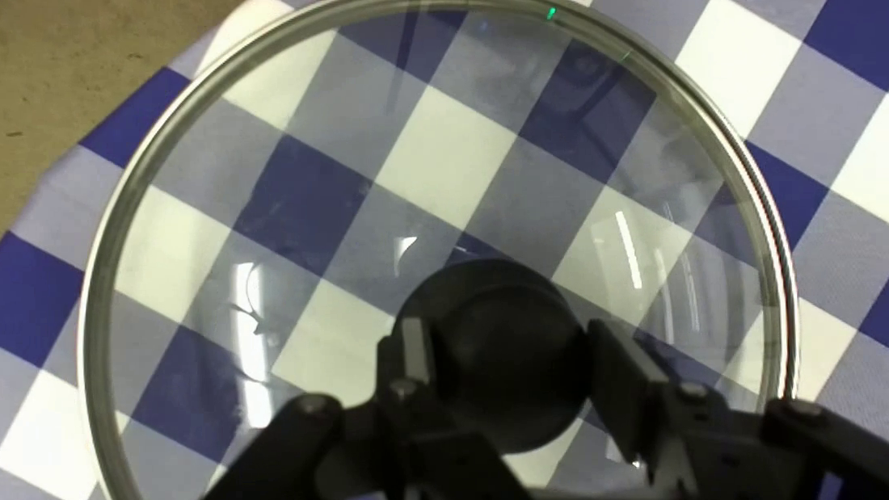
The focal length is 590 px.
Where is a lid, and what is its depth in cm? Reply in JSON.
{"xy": [301, 202], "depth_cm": 23.4}
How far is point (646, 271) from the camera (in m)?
0.24
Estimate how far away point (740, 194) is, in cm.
21.8
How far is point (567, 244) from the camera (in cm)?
23.8
